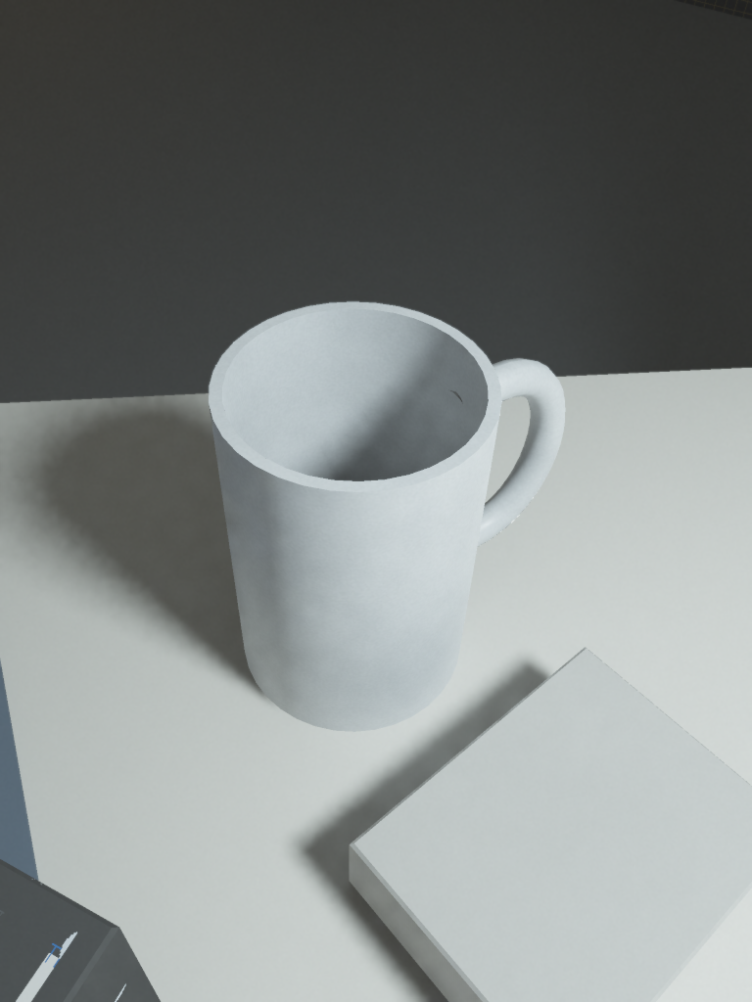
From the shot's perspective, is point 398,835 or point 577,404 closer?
point 398,835

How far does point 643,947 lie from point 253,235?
1586 millimetres

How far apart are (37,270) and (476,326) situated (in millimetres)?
761

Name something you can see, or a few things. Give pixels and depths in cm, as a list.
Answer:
- mug (369, 550): 19.4 cm

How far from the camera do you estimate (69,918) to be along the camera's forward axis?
0.143 metres

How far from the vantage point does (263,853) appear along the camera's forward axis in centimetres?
22.8

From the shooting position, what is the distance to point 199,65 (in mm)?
2159

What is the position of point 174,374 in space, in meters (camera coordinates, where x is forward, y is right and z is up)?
(1.363, -0.307, 0.193)

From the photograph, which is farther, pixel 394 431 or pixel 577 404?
pixel 577 404

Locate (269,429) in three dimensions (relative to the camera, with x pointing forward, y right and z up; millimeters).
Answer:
(238, -28, 19)

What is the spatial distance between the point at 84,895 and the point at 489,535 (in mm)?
146

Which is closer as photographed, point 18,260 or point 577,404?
point 577,404

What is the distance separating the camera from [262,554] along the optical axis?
20.6 centimetres

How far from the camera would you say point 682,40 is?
2351 mm

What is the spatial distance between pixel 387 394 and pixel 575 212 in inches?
63.83

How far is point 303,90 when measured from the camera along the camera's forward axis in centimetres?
207.6

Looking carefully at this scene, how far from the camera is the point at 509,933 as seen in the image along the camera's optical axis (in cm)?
19.3

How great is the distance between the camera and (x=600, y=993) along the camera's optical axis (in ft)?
0.609
